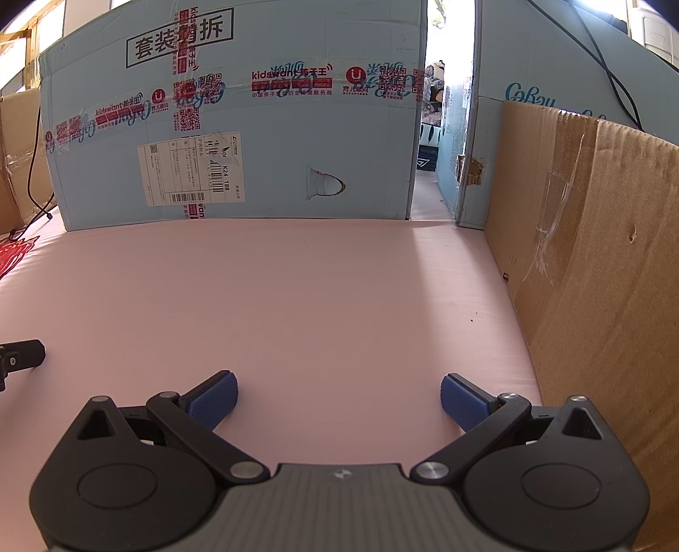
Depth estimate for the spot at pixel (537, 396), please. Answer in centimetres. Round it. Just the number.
15
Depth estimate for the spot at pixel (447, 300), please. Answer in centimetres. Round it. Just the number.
21
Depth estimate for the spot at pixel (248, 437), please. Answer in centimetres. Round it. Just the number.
13
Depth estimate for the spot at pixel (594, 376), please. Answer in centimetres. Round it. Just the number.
10
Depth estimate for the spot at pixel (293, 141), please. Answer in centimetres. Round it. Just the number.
27
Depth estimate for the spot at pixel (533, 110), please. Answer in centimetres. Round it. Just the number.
16
